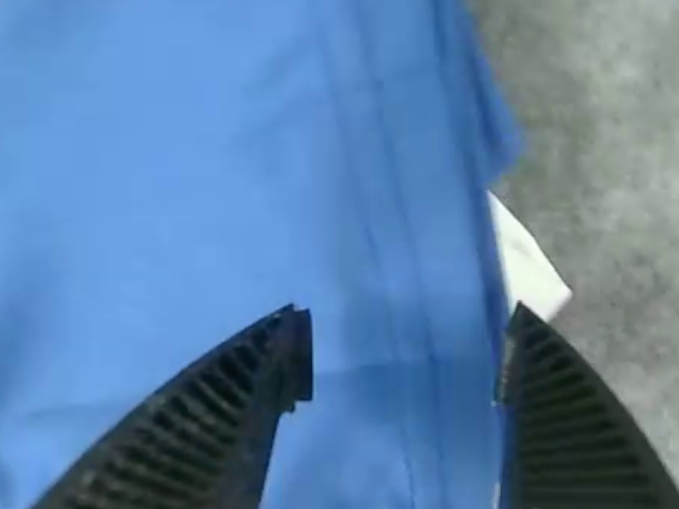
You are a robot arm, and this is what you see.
If I'm looking through this camera, how far away is the blue shirt near <182, 159>? Round it. 16 cm
how far apart the blue shirt near <182, 159> and the white shirt near <526, 266>
Round it. 9 cm
Check whether the distance from the camera to the white shirt near <526, 266> is below 37 cm. Reply YES or NO. YES
What's the z-distance of the spot at pixel <548, 441> from the camera? Round it. 9 cm
Checking: how far is the spot at pixel <369, 368> from my camera right now? Round it. 18 cm
